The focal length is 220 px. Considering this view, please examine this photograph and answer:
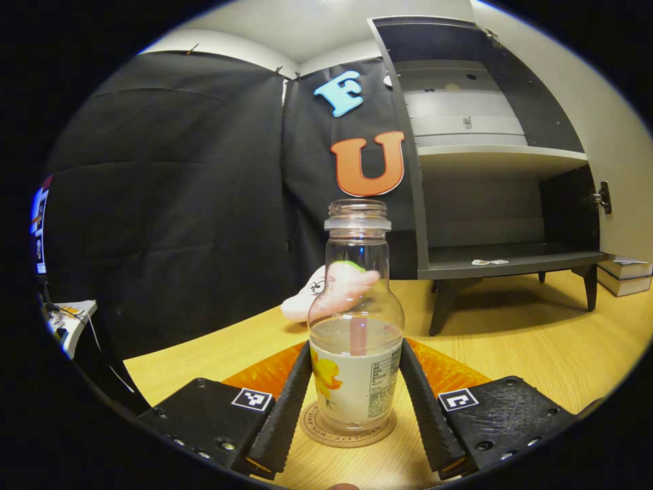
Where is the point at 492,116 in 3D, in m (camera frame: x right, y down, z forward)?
(0.430, -0.413, 0.363)

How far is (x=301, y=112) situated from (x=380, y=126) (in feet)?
1.399

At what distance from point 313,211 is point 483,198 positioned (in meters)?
0.607

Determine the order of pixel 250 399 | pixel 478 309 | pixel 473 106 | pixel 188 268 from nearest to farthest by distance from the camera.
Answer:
pixel 250 399 → pixel 478 309 → pixel 473 106 → pixel 188 268

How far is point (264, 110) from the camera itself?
0.805m

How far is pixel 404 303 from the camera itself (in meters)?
0.456

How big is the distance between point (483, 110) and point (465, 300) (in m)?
0.591

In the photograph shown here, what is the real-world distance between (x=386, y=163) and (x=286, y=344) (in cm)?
67.9

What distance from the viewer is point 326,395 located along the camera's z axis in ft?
0.337

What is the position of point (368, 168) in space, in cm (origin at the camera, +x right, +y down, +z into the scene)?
(14.1, -31.0, 71.9)

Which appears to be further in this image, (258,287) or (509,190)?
(258,287)

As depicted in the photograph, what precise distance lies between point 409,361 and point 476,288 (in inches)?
18.58

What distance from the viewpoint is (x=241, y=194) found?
0.764 meters

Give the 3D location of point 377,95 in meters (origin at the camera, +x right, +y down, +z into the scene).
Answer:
(0.184, -0.733, 0.708)

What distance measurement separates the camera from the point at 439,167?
30.8 cm

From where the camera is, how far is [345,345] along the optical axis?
97 millimetres

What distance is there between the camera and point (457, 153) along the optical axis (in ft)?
0.759

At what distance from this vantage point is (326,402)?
0.344 feet

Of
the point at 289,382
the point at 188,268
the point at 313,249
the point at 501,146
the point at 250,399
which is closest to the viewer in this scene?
the point at 250,399

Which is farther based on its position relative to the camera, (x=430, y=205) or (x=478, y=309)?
(x=430, y=205)

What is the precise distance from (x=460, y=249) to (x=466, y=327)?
0.190 metres

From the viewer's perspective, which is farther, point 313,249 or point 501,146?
point 313,249

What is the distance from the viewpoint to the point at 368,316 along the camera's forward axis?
0.101 m
